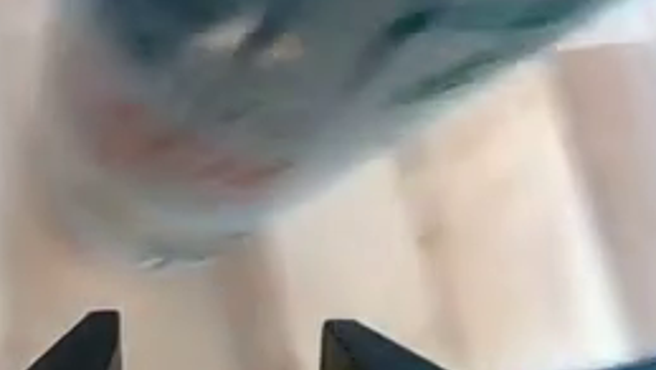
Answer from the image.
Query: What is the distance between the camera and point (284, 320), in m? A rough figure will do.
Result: 0.19 m.
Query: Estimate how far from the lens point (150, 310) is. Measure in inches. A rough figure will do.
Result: 7 in.
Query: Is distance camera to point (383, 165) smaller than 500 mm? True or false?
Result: True.
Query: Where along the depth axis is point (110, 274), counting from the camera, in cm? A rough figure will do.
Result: 18 cm.
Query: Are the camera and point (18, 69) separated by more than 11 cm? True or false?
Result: True.
